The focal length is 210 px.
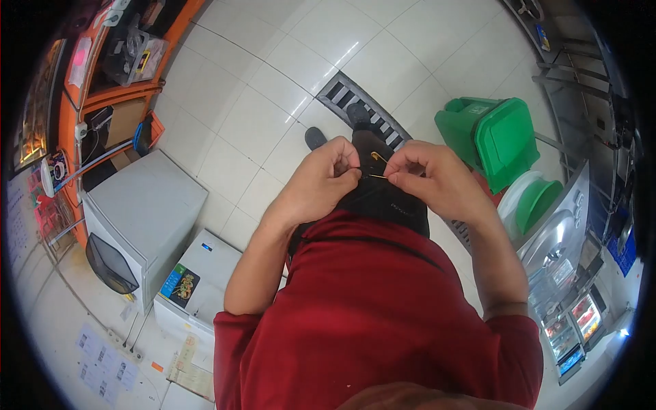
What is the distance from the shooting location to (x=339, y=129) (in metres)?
1.17

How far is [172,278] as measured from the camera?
110.3 cm

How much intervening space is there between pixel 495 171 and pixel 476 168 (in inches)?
4.08

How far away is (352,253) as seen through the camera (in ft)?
0.85

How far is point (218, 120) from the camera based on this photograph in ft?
3.79

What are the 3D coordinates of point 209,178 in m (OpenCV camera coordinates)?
(-0.905, -0.241, 1.406)

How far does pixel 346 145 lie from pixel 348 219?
0.11 meters

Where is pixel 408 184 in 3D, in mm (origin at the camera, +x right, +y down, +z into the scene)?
(97, -32, 238)

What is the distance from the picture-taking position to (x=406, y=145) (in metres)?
0.23

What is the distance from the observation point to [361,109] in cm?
111.7

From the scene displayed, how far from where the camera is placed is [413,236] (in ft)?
0.99

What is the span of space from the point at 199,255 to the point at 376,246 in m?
1.60

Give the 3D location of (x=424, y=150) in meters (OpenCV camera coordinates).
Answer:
(0.108, -0.067, 0.211)

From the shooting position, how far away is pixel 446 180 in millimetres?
201

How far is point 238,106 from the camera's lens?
3.674ft
